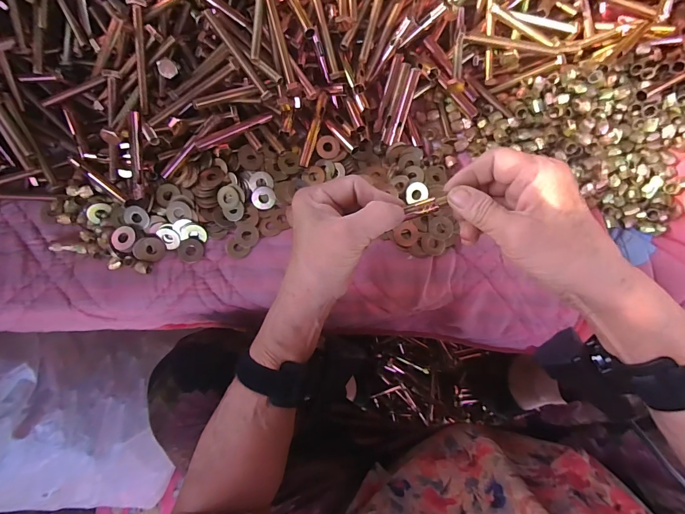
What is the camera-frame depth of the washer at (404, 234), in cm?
36.6
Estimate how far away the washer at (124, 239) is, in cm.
35.4
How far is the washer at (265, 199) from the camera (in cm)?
37.7
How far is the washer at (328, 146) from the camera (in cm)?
38.1
